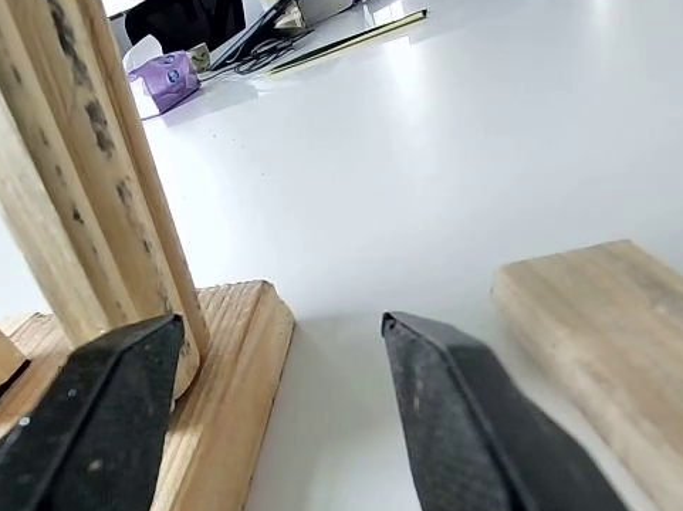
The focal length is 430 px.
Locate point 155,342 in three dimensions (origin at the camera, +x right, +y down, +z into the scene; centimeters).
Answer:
(-3.8, 1.8, 8.3)

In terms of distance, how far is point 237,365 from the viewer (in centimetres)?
12.9

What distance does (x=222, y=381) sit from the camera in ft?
0.406

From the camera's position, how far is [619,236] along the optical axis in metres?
0.149

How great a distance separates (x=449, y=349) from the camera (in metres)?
0.074

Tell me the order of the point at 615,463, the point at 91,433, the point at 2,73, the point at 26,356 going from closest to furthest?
the point at 91,433, the point at 2,73, the point at 615,463, the point at 26,356

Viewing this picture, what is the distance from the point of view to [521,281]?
0.136 metres

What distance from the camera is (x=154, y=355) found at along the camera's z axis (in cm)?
8.1

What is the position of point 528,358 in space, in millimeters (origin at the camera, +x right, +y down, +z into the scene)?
(51, 29, 123)

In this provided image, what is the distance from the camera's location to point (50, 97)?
8.4 cm

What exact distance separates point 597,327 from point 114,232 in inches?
4.78

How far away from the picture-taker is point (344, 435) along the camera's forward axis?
119mm

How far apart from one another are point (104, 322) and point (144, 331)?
0.023 meters

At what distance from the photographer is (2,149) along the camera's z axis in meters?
0.081

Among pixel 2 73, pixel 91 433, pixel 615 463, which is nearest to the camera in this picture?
pixel 91 433

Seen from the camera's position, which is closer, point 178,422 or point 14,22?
point 14,22

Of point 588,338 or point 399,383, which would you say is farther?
point 588,338

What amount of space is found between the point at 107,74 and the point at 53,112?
0.060 ft

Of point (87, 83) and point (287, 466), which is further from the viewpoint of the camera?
point (287, 466)

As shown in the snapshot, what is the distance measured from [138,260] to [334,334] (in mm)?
74

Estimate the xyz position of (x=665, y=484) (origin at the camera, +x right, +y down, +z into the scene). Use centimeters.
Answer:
(6.4, 4.5, 8.8)

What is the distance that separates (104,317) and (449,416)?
79mm

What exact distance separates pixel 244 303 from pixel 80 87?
0.276 feet
